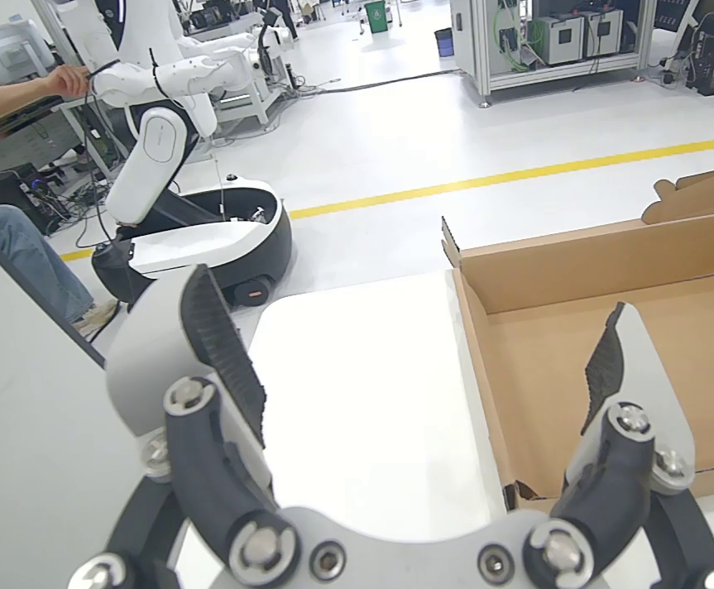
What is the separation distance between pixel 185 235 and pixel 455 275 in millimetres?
1398

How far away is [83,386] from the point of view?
1.781 feet

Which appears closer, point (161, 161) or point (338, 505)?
point (338, 505)

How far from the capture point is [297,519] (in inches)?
2.65

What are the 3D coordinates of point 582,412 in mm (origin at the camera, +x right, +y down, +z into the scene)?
(180, 95, 296)

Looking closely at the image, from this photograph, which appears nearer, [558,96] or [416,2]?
[558,96]

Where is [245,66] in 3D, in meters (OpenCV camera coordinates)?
(-0.298, -0.605, 1.068)

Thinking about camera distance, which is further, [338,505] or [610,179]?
[610,179]

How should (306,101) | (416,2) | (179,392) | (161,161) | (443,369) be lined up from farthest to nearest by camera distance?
(416,2) > (306,101) > (161,161) > (443,369) > (179,392)

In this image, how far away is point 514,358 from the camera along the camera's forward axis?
353mm

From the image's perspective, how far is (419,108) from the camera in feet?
9.712

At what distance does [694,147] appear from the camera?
1.741 meters

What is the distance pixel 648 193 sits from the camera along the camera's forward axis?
1578 millimetres

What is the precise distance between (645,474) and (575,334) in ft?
1.064

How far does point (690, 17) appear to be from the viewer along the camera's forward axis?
2156mm

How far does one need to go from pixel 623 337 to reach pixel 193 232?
64.14 inches

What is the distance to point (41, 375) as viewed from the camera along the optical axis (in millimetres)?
490

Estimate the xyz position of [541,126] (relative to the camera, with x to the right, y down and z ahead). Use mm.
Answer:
(1132, -1038, 2285)

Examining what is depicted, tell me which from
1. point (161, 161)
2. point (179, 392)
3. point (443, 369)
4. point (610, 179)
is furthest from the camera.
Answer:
point (610, 179)

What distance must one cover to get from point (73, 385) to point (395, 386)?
0.418m

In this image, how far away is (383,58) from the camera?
4280mm

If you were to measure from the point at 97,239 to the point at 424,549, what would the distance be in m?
2.952

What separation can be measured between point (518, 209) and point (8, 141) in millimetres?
3559
